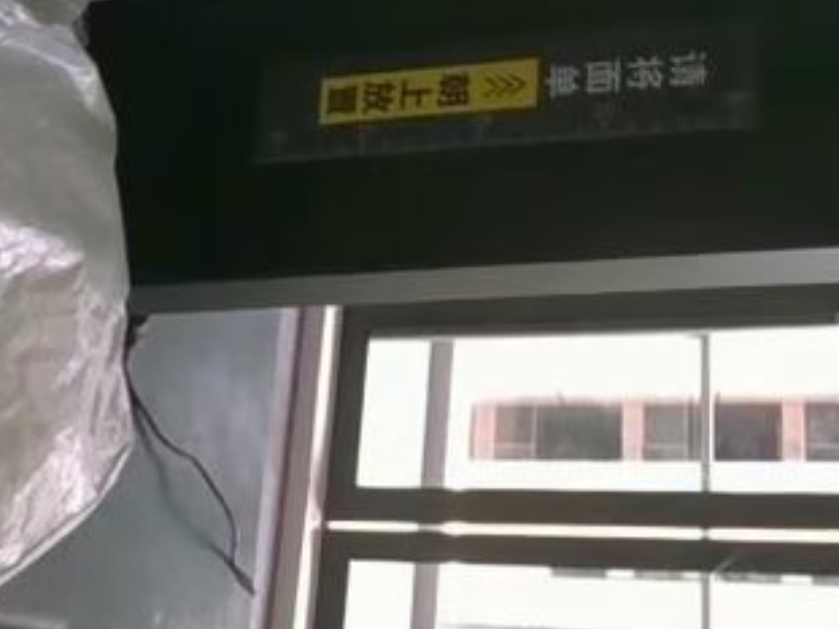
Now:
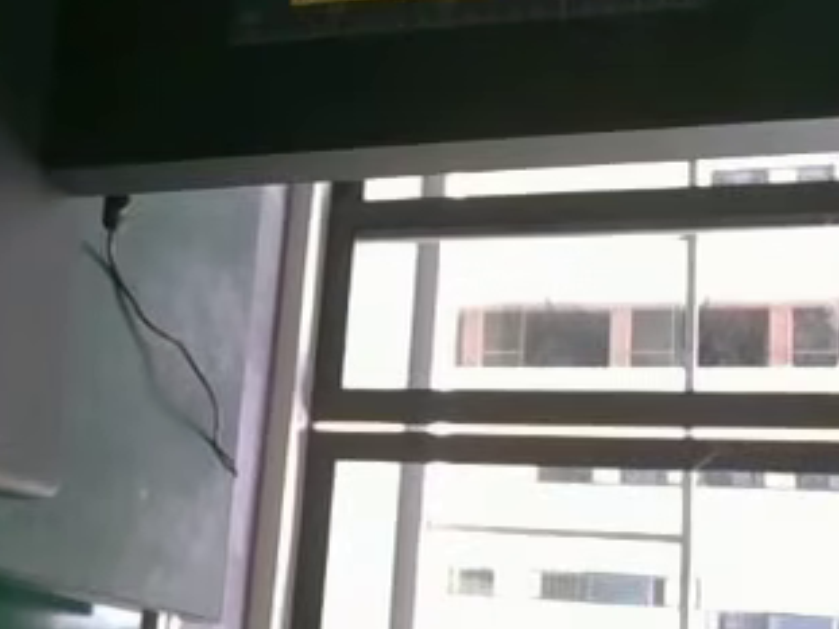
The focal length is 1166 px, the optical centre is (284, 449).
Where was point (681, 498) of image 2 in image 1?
[699, 597]
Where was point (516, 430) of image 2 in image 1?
[531, 530]
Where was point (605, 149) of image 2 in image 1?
[649, 272]
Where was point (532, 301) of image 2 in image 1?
[544, 395]
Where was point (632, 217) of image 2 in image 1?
[645, 316]
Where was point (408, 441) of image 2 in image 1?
[422, 540]
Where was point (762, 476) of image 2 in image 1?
[779, 576]
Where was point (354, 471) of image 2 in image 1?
[368, 570]
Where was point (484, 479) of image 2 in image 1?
[498, 577]
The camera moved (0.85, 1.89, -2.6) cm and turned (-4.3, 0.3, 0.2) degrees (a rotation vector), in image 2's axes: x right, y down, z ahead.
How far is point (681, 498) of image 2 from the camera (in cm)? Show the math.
In image 1: (699, 597)
Lens distortion: small
Corrected for the turn = (699, 597) rotated by (4.3, -0.3, -0.2) degrees = (690, 507)
Parallax in x = 690 - 681 = 9 px, too small to triangulate
Depth by eye: about 281.6 cm
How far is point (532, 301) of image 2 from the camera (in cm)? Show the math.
In image 1: (544, 395)
Lens distortion: small
Corrected for the turn = (544, 395) rotated by (4.3, -0.3, -0.2) degrees = (539, 306)
Parallax in x = 539 - 532 = 7 px, too small to triangulate
Depth by eye: about 305.2 cm
